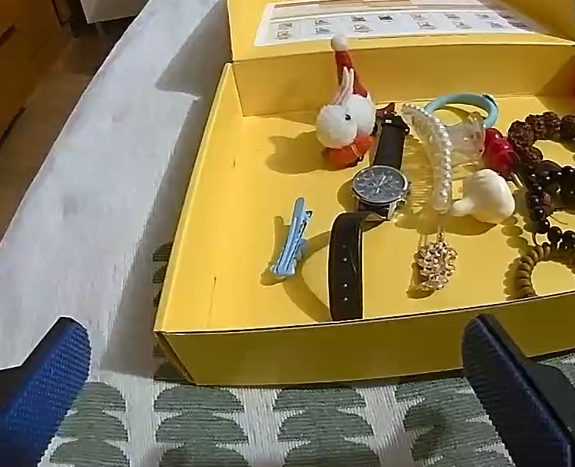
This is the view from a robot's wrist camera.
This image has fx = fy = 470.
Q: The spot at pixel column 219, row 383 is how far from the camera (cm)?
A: 23.5 cm, roughly.
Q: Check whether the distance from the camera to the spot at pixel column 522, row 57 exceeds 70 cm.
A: no
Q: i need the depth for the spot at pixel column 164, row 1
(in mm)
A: About 637 mm from the camera.
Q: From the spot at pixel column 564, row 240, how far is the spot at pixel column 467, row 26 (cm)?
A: Straight line: 24.3 cm.
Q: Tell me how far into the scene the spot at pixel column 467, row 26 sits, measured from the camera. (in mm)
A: Close to 386 mm.
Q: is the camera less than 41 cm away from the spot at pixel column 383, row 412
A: yes
